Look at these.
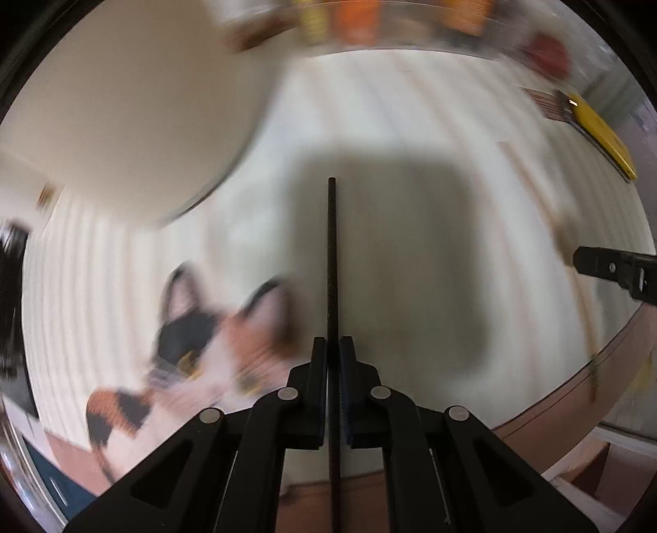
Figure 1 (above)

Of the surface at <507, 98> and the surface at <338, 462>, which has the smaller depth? the surface at <338, 462>
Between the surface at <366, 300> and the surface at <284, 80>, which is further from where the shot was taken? the surface at <284, 80>
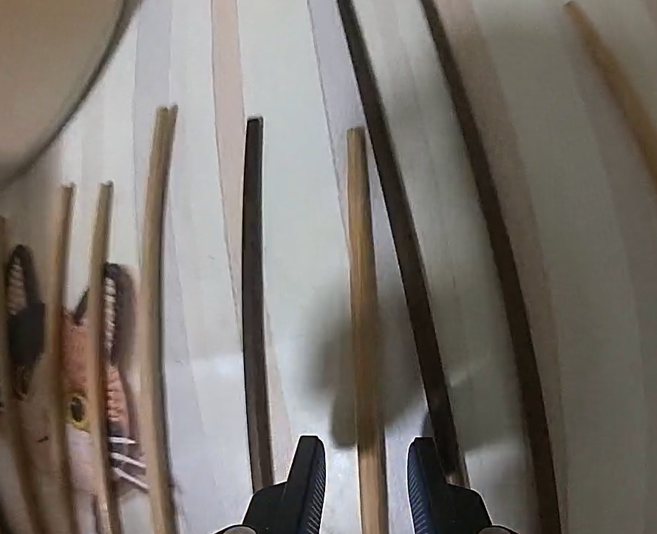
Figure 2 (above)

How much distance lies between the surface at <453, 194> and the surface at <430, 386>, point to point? 59 millimeters
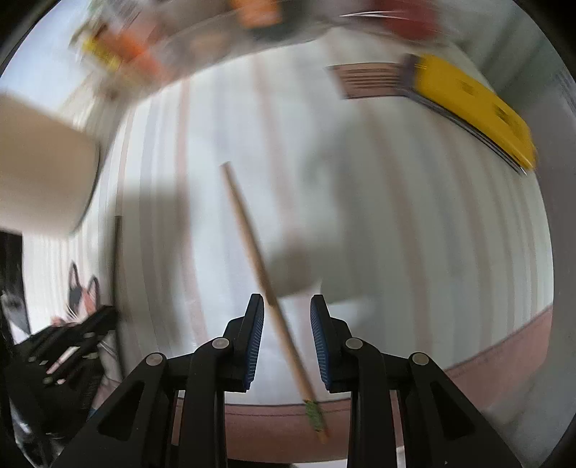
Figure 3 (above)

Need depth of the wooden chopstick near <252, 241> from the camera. 158 millimeters
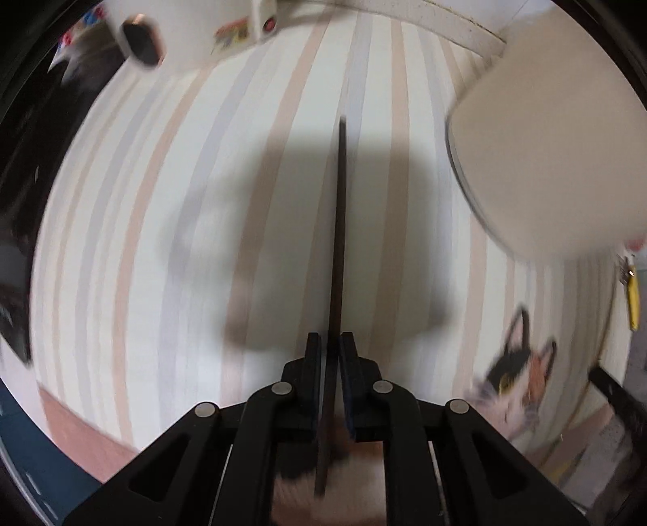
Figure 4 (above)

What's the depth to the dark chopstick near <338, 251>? 135 millimeters
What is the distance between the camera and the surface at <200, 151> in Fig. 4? 130 millimeters
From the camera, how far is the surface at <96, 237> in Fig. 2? 171 millimeters
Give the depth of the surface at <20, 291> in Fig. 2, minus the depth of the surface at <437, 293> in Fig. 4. 42 millimeters
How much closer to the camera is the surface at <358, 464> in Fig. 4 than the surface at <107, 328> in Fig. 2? 39 millimeters
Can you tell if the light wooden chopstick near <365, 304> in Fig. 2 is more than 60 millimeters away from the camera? yes
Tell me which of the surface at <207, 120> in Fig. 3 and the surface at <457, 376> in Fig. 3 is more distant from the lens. the surface at <207, 120> in Fig. 3
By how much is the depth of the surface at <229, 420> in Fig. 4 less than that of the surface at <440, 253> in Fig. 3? 75 millimeters
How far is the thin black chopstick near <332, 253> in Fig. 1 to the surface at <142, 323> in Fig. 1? 158 millimeters
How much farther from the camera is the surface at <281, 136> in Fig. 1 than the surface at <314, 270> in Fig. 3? 23 millimeters
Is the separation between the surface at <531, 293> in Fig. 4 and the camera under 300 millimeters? yes
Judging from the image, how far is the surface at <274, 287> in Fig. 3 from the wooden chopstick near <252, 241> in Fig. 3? 36 millimeters
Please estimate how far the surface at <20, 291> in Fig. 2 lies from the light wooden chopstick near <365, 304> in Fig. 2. 166 millimeters
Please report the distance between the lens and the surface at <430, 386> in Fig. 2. 131 millimeters
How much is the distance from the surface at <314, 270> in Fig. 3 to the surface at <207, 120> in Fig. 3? 164 millimeters
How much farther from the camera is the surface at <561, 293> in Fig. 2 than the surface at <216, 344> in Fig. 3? 52 millimeters
